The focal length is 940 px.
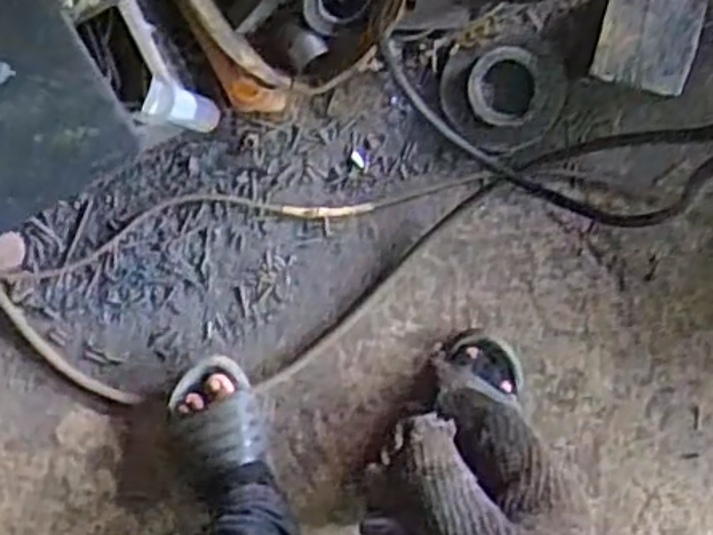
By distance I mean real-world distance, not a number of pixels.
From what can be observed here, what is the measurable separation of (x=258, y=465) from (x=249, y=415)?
5.8 cm

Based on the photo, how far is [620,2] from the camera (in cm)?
94.8

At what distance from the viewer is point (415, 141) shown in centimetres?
106.8

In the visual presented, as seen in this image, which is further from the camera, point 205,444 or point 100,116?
point 205,444

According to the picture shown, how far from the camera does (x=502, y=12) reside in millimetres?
1007

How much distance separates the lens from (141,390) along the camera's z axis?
3.656ft

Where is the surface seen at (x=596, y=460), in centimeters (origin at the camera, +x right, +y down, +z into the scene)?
(27.8, 22.3, 110.0)

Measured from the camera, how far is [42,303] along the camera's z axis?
1098 millimetres

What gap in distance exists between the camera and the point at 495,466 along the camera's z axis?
1.239 ft

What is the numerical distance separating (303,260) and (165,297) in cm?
16.8

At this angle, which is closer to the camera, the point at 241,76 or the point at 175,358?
the point at 241,76

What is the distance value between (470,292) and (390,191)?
0.488ft

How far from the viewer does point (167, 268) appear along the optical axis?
1.094 meters

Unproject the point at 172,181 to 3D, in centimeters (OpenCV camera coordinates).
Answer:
(-21.2, -9.9, 107.7)

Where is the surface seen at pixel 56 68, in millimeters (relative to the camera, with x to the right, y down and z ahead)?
(-65, -43, 202)

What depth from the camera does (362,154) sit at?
107.4 cm

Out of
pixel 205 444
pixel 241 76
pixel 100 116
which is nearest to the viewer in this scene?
pixel 100 116

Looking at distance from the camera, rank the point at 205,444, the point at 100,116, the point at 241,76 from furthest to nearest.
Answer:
1. the point at 205,444
2. the point at 241,76
3. the point at 100,116

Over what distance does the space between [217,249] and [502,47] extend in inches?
15.38

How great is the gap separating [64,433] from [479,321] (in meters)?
0.513

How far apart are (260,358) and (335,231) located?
6.82 inches

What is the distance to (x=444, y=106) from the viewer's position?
1.034 m
